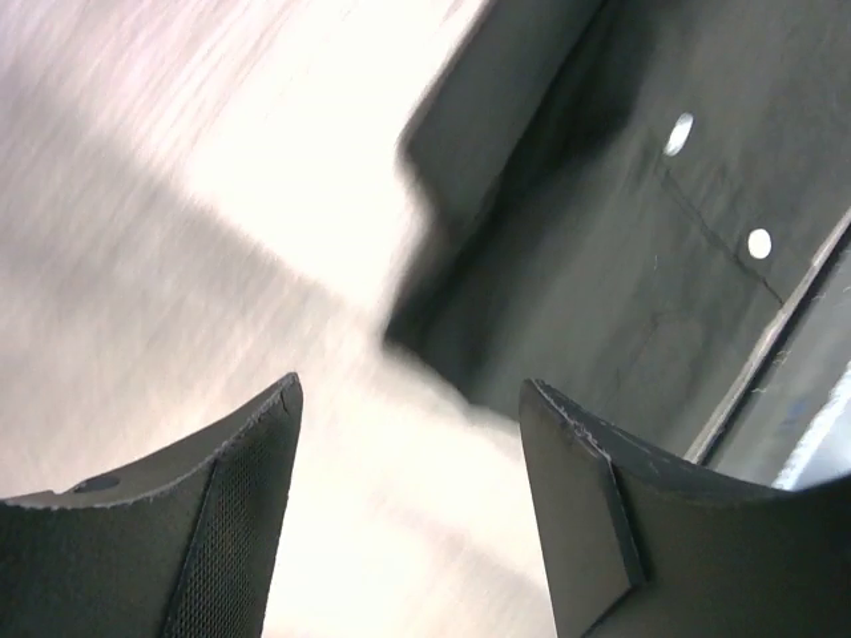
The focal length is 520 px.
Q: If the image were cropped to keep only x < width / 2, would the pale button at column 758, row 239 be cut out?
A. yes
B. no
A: A.
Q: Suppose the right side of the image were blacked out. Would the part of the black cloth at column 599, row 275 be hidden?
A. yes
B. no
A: A.
